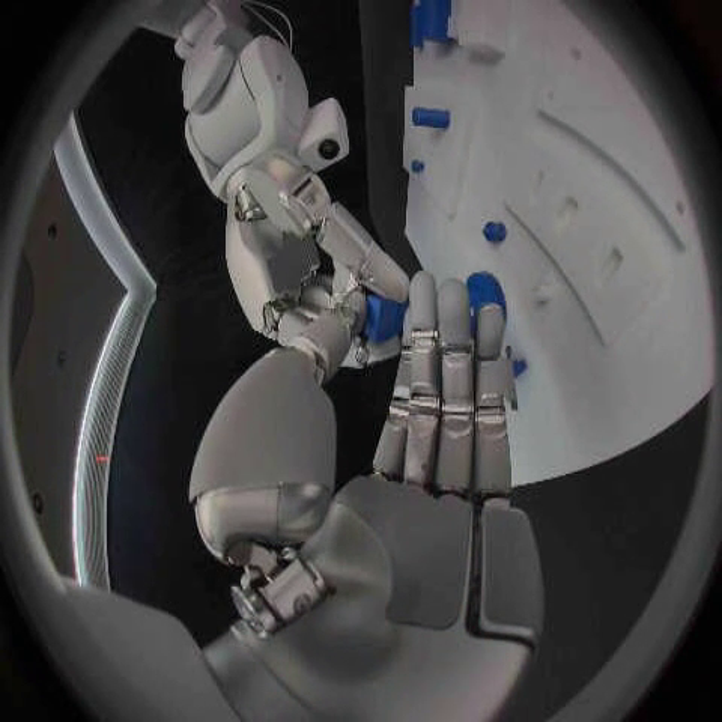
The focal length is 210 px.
Quick one: depth of pixel <519, 343>, in m? Answer: Approximately 0.147 meters.
What is the direct line distance between pixel <194, 384> and pixel <519, 343>, in m? Answer: Approximately 1.016 meters.
Checking: how far is pixel <527, 330> from my camera right now, in m? Answer: Approximately 0.135 meters.
Depth of pixel <429, 266> from the viewer, in m? Answer: Approximately 0.305 meters.
Give the depth of pixel <524, 313> relative to the camera. (Unit: m) Answer: Approximately 0.135 meters.
